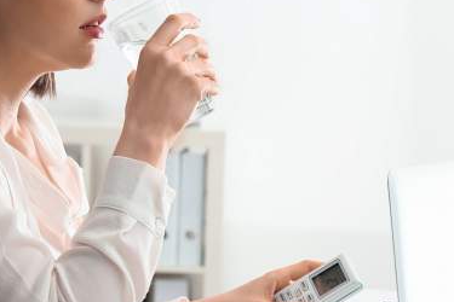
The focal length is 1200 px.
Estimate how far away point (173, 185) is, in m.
3.19
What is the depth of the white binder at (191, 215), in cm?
319.9
